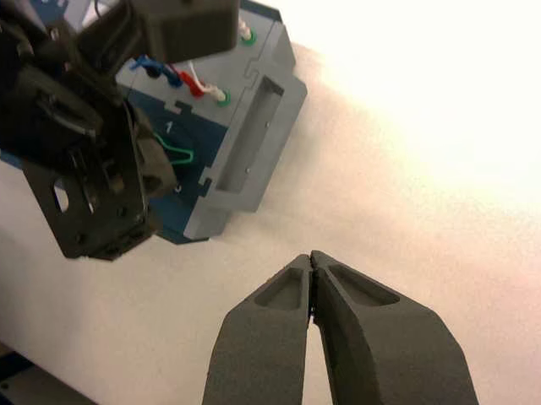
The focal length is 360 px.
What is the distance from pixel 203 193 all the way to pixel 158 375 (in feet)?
0.755

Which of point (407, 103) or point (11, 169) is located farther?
point (11, 169)

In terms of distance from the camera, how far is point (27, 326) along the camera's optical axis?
0.436 metres

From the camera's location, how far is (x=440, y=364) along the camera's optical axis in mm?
69

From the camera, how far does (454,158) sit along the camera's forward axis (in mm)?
350

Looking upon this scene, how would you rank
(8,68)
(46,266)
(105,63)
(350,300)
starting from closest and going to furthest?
(350,300)
(8,68)
(105,63)
(46,266)

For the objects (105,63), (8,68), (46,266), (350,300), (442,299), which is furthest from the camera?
(46,266)

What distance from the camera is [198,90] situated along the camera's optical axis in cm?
30.7

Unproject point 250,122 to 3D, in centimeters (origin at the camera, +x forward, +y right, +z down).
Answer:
(31.5, -1.7, -7.0)

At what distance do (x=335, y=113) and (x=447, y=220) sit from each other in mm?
158

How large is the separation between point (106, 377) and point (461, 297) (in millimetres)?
394

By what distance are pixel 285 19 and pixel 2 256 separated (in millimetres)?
436

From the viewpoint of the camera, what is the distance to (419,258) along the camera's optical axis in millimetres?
351

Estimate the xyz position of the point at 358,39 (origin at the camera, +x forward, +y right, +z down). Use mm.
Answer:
(374, 94, -173)

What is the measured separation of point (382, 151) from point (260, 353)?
1.070ft

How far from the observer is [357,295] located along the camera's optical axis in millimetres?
95

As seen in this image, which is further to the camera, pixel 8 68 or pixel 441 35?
pixel 441 35

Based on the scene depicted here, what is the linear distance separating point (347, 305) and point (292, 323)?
0.054 feet

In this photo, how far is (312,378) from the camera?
0.367 metres

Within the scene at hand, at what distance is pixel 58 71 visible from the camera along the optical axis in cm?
16.0

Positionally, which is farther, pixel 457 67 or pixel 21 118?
pixel 457 67

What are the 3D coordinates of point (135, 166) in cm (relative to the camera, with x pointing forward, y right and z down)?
(17.7, -6.5, -1.7)

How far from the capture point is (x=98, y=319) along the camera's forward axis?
1.370 feet
